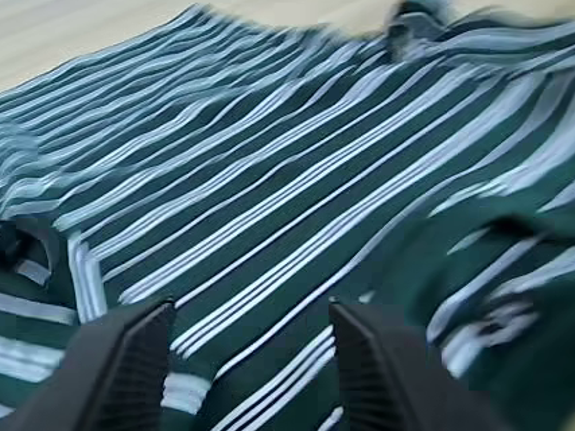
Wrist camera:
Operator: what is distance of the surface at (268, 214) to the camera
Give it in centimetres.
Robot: 19.2 cm
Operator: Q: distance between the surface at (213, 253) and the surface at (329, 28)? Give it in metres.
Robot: 0.254 m
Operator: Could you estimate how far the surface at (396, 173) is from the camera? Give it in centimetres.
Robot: 20.9 cm
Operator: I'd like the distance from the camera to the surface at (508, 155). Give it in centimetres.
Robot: 21.3 cm
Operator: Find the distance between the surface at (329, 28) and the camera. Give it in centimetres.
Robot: 35.7 cm
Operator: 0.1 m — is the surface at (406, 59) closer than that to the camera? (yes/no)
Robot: No
